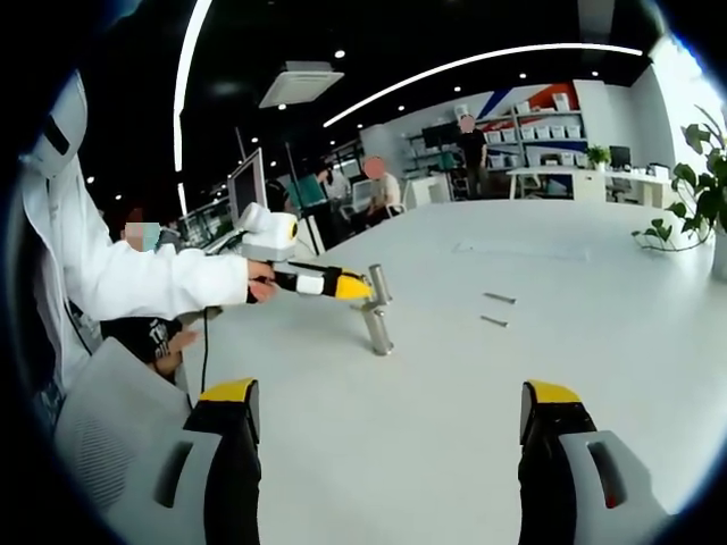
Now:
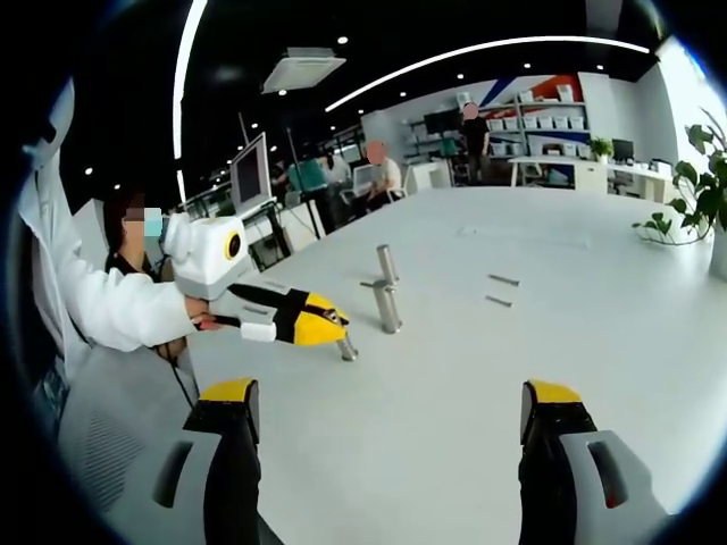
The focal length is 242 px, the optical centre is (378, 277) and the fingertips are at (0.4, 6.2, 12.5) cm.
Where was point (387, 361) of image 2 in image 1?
[380, 381]
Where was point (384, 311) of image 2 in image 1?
[374, 334]
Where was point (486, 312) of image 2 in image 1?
[481, 332]
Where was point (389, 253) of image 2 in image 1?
[381, 273]
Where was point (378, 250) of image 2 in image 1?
[371, 269]
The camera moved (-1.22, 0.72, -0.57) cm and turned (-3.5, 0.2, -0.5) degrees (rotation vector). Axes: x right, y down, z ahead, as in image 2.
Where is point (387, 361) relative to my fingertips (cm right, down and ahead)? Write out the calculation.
Same point in image 1: (380, 381)
Lens distortion: small
With the camera's turn undone = (380, 381) rotated by (3.5, -0.2, 0.5) degrees = (378, 364)
Disparity in x = 378 − 387 = -9 px, too small to triangulate
Depth by eye ≈ 24.4 cm
Right of the camera ≈ 1.0 cm
Down from the camera ≈ 8.9 cm
Offset = (right, down, depth) − fingertips = (1.0, 8.9, 24.4) − (0.4, 6.2, 12.5) = (0.6, 2.7, 11.9) cm
Between the fingers? no
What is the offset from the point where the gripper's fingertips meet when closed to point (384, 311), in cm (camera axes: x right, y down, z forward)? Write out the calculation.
Same point in image 1: (374, 334)
Lens distortion: small
With the camera's turn undone = (374, 334) rotated by (3.5, -0.2, 0.5) degrees = (373, 319)
Disparity in x = 373 − 384 = -11 px
Pixels from centre = 373 − 378 = -5 px
Depth = (focal length × move right − pixels from centre × move ahead) / disparity = (242 × (-1.22) − (-5) × (-0.57)) / (-11) = (-295.24 − 2.85) / (-11) = -298.09 / (-11) = 27.1 cm
Right of the camera = (x − centre x) × depth / focal length = (384 − 378) × 27.1 / 242 = 0.7 cm
Down from the camera = (y − centre y) × depth / focal length = (311 − 277) × 27.1 / 242 = 3.8 cm
Offset = (right, down, depth) − fingertips = (0.7, 3.8, 27.1) − (0.4, 6.2, 12.5) = (0.3, -2.4, 14.6) cm
Between the fingers? no
